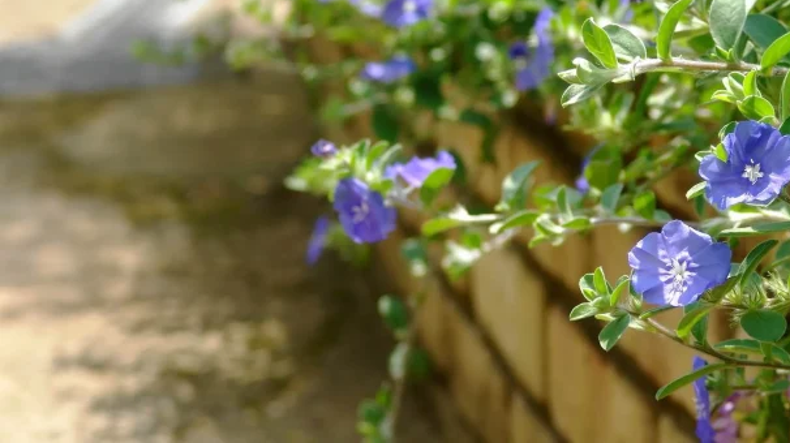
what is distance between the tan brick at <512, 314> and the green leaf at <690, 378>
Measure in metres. About 0.307 m
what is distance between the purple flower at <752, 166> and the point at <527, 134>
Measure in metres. About 0.303 m
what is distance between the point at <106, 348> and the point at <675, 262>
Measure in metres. About 0.645 m
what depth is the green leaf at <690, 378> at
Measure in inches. About 17.1 in
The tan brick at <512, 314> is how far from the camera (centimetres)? About 73.9 cm
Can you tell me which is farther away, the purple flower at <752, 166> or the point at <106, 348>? The point at <106, 348>
